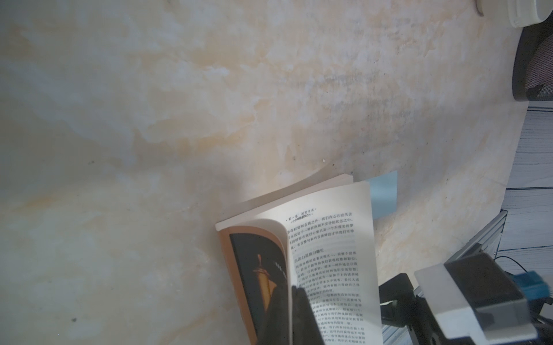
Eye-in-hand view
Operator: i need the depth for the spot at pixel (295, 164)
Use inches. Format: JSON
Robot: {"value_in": 7.2}
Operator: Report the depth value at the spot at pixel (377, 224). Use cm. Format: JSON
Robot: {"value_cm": 26.8}
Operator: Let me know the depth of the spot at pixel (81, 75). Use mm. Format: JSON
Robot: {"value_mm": 103}
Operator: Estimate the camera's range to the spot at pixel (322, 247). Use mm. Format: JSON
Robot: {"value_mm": 187}
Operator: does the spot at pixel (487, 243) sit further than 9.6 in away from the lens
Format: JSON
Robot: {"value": true}
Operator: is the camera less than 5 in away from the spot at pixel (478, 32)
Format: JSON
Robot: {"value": false}
